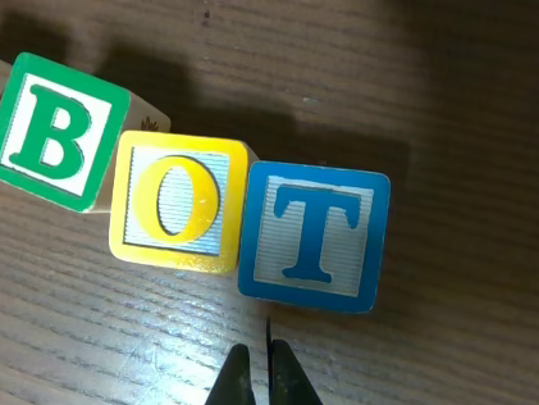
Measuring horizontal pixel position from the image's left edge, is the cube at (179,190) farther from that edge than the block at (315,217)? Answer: no
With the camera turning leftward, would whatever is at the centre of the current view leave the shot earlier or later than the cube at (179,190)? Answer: earlier
